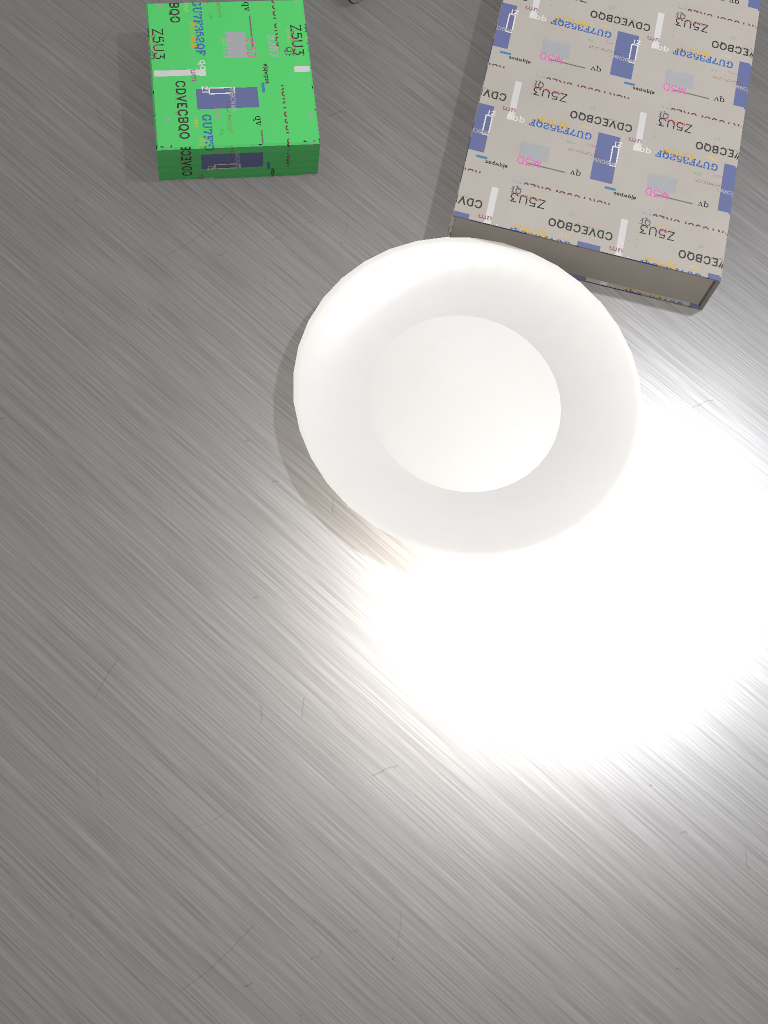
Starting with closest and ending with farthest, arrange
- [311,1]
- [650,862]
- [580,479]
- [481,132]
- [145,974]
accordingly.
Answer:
[145,974], [650,862], [580,479], [481,132], [311,1]

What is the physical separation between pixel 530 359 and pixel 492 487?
67 mm

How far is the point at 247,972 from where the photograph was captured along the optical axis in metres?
0.519

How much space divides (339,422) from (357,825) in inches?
6.84

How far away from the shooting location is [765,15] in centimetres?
71.1

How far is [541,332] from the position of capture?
622 mm

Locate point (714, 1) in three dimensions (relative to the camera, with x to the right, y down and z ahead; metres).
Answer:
(0.167, -0.257, 0.675)

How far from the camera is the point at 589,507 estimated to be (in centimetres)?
58.5

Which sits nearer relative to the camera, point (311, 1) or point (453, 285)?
point (453, 285)

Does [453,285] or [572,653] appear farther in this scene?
[453,285]

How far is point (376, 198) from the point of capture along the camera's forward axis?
25.48 inches

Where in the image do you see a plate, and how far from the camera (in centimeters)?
[467,397], 61.0 centimeters

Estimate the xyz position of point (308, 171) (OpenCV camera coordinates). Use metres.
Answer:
(-0.036, -0.164, 0.645)

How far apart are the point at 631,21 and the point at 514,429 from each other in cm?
22.3

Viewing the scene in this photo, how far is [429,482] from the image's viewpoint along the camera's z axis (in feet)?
1.949

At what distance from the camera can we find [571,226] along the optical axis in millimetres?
620

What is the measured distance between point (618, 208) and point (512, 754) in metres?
0.258

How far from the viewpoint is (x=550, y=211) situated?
24.47 inches
